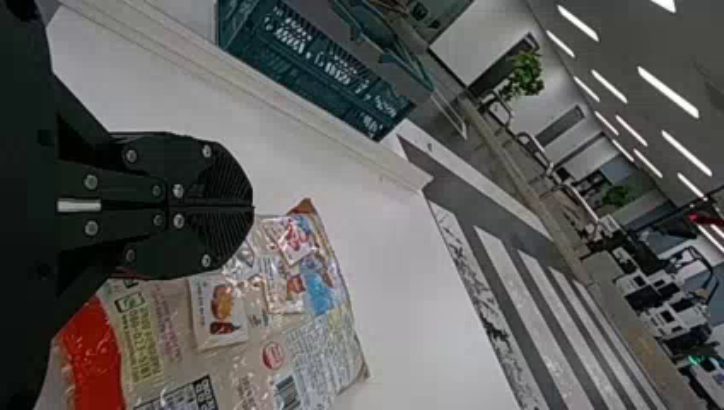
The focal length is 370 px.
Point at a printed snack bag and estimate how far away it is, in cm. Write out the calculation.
Position in the image: (233, 337)
Endpoints: (68, 391), (347, 294)
Span in the image = √((347 - 68)² + (391 - 294)²) = 295 px
Physical span ≈ 17.7 cm
Distance from the camera = focal length × physical span / span in the image = 370 × 17.7 / 295 = 22.2 cm
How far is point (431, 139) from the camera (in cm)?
432.7
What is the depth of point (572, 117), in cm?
952.3
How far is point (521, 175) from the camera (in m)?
7.19
